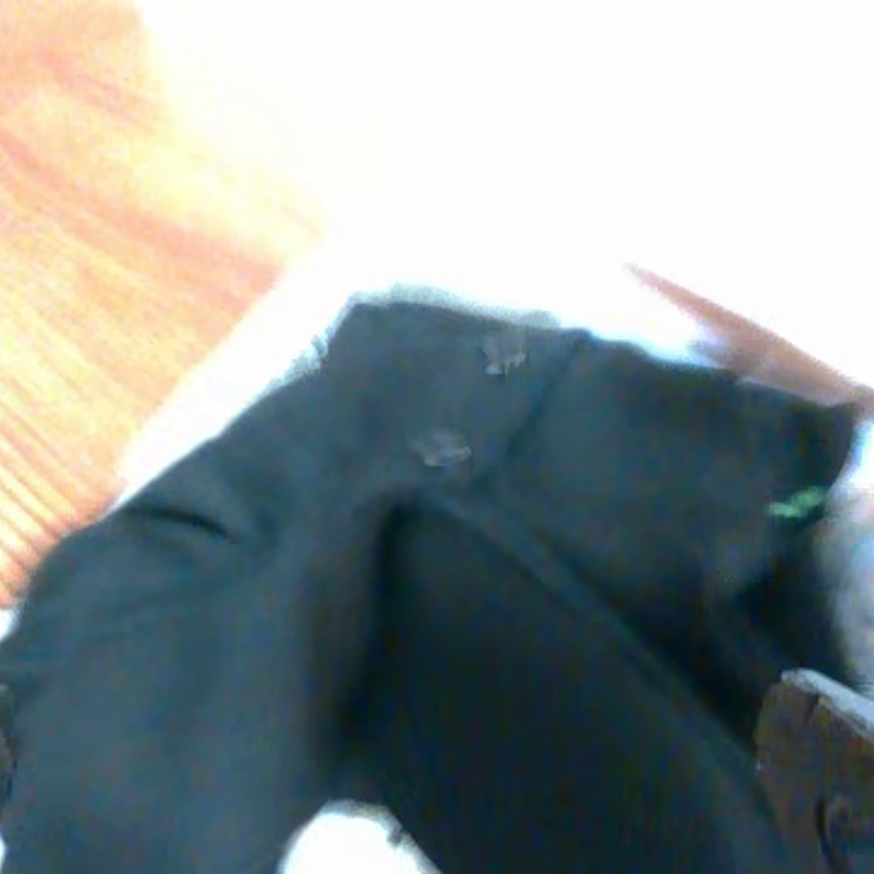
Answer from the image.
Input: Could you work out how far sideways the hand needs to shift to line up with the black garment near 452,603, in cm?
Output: right by 1.4
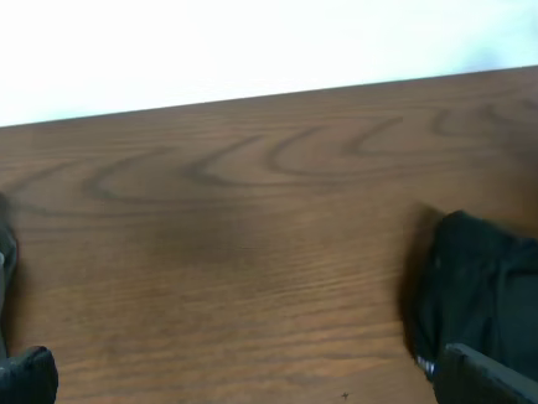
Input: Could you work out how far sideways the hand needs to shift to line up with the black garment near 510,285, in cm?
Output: right by 23.9
